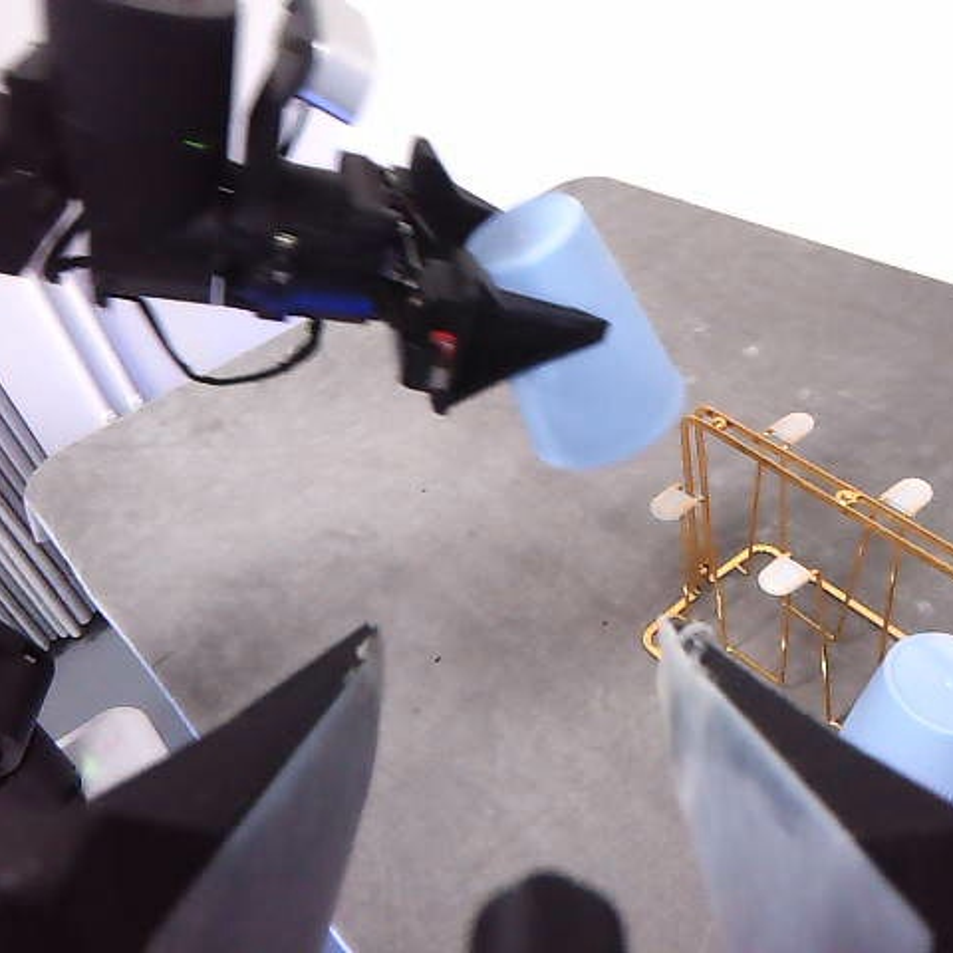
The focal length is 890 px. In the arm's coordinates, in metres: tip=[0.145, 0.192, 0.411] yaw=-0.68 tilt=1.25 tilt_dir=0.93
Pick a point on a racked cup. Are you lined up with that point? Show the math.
Racked cup: at (928, 715)
Where the gripper would land, going straight down: below the picture
Error right in the picture ≈ 0.148 m
Error up in the picture ≈ 0.148 m
Picture right, in the arm's axes = (cos(yaw), sin(yaw)) = (cos(-0.68), sin(-0.68)) = (0.778, -0.629)
Picture up, in the arm's axes = (-sin(yaw), cos(yaw)) = (0.629, 0.778)
Move = error right * picture right + error up * picture up = 0.148 * (0.778, -0.629) + 0.148 * (0.629, 0.778) = (0.208, 0.022) m
New position = tip + move = (0.145, 0.192) + (0.208, 0.022) = (0.353, 0.214) m
Distance to move = sqrt(0.208^2 + 0.022^2) = 0.209 m
Lined up (within 0.02 m)? 0.209 >= 0.02, so no
